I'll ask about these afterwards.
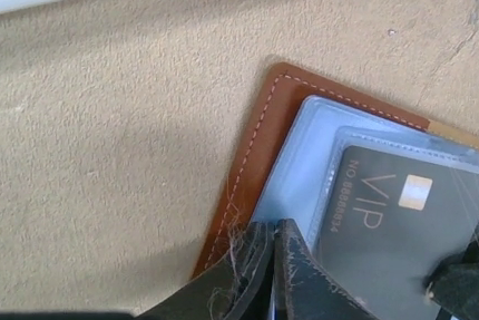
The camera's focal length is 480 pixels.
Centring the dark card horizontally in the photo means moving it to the left.
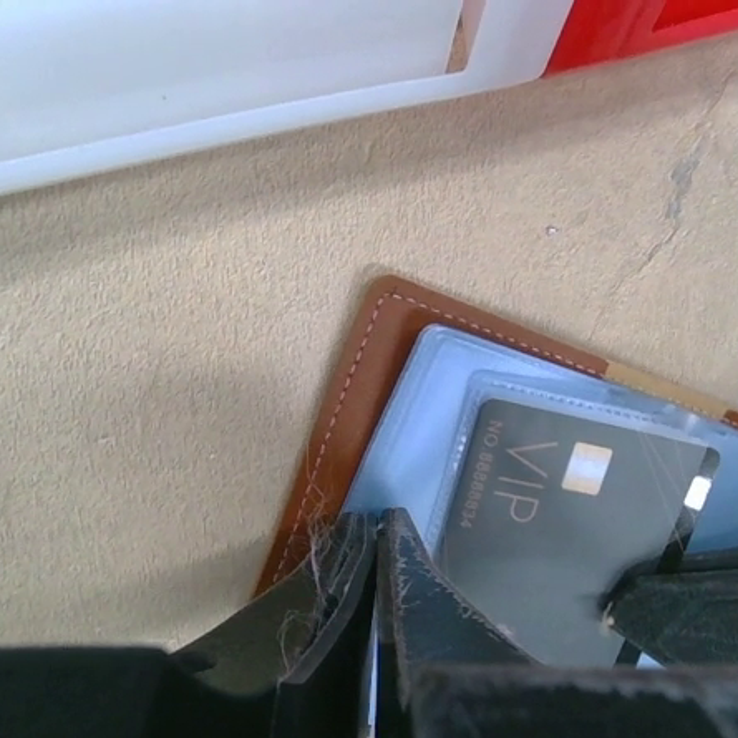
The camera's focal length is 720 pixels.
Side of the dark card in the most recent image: right.
